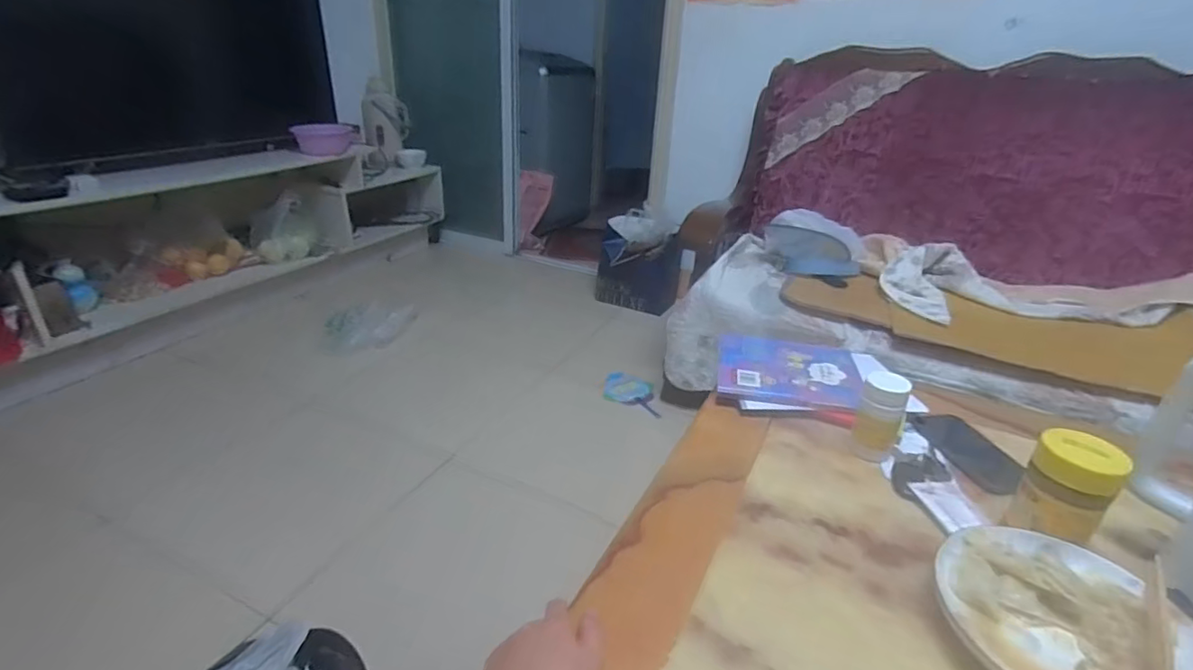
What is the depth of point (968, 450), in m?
0.731
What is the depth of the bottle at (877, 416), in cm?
70.5
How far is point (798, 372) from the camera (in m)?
0.857
